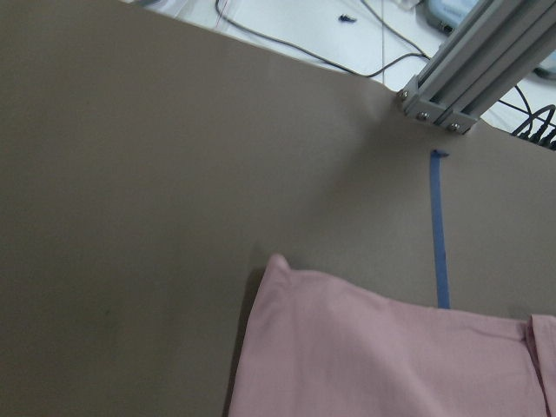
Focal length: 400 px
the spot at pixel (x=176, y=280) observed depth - 0.24 m
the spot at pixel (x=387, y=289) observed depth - 0.29 m
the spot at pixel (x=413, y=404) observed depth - 0.25 m
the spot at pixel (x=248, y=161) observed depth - 0.30 m
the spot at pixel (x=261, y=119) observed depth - 0.32 m
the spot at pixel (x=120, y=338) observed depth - 0.22 m
